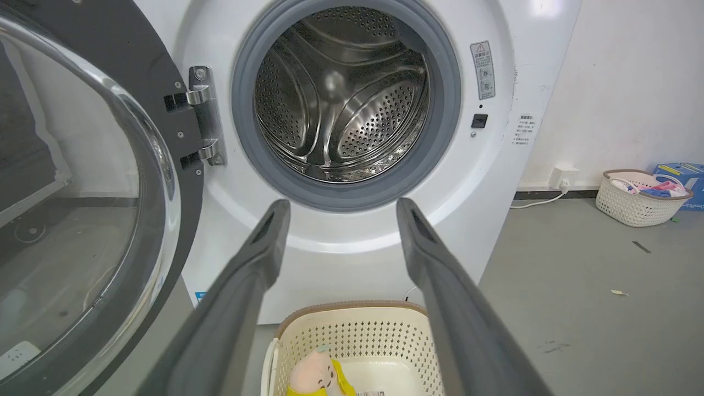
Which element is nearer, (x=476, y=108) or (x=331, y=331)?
(x=476, y=108)

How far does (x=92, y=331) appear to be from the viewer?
0.246 meters

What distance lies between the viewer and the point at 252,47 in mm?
344

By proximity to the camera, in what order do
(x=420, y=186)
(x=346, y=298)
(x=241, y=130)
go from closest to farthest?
1. (x=241, y=130)
2. (x=420, y=186)
3. (x=346, y=298)

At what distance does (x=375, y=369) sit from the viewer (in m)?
0.540

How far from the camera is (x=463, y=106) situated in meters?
0.409

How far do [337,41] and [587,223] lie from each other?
1.147 m

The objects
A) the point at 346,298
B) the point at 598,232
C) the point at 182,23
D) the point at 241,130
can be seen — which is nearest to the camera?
the point at 182,23

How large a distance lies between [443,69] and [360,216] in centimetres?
27.0

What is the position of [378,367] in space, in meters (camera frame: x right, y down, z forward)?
(0.059, 0.357, 0.544)

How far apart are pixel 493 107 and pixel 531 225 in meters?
0.795

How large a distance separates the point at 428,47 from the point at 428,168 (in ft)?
0.608

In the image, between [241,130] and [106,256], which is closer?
[106,256]

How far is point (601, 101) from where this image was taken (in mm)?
966

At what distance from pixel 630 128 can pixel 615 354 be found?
0.948 metres

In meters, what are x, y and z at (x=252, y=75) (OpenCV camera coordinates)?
(-0.131, -0.159, 0.361)

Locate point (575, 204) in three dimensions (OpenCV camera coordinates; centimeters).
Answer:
(99.0, 5.2, 114.2)

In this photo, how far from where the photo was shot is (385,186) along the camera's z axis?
47.8 cm

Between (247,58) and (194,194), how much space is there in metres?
0.195

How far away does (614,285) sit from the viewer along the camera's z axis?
2.466 ft

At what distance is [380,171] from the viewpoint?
0.510 meters

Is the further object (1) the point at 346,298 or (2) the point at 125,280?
(1) the point at 346,298

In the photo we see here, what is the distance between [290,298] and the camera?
55.3cm
